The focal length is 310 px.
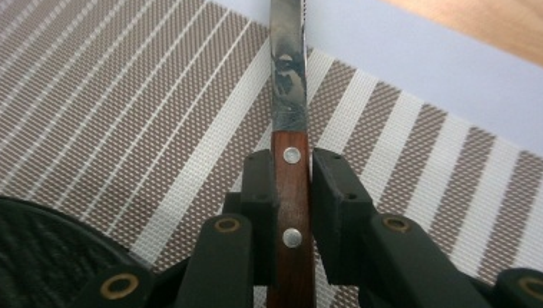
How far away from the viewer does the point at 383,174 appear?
133 mm

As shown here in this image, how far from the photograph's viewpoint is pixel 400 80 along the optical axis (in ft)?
0.482

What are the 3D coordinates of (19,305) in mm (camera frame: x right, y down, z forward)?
(-85, 51, 101)

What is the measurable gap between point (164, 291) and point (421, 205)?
108 mm

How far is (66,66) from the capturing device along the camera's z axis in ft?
0.476

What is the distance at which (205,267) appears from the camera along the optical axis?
0.182ft

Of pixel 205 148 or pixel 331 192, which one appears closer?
pixel 331 192

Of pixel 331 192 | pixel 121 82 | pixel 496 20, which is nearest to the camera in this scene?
pixel 331 192

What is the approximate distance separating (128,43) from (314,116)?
96 millimetres

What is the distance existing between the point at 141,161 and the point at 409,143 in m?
0.117

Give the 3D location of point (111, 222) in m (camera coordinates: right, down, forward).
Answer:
(-0.066, 0.028, 0.125)

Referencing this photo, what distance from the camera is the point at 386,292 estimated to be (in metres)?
0.062

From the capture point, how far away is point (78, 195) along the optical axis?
0.420 feet

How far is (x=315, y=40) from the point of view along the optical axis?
0.152 meters

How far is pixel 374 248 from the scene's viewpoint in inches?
2.57

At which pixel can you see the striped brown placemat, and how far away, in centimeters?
[102,93], 14.1 centimeters

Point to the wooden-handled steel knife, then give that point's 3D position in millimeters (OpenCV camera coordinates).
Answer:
(290, 115), at (6, -13, 101)

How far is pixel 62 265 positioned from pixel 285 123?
8.9cm

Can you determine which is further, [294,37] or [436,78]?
[436,78]
